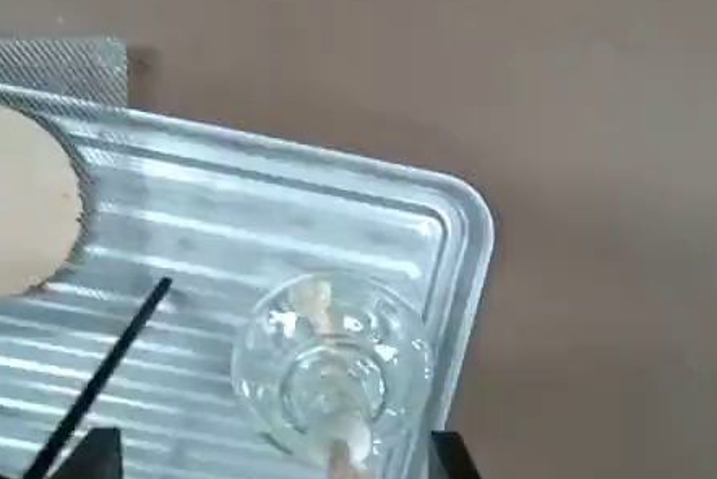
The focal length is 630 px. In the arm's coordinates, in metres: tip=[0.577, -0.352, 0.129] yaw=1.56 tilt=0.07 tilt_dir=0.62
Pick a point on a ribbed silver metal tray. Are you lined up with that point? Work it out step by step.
Ribbed silver metal tray: pixel (227, 211)
Where the gripper would land: (285, 305)
Gap right in the image ~ -0.025 m
Gap up in the image ~ 0.043 m
Image right, in the arm's axes = (cos(yaw), sin(yaw)) = (cos(1.56), sin(1.56)) = (0.011, 1.000)
Image up, in the arm's axes = (-sin(yaw), cos(yaw)) = (-1.000, 0.011)
Move = gap right * image right + gap up * image up = -0.025 * (0.011, 1.000) + 0.043 * (-1.000, 0.011) = (-0.043, -0.025) m
New position = tip + move = (0.577, -0.352) + (-0.043, -0.025) = (0.534, -0.377) m
Length of the move = sqrt((-0.043)**2 + (-0.025)**2) = 0.050 m
Lined up (within 0.02 m)? 0.050 >= 0.02, so no
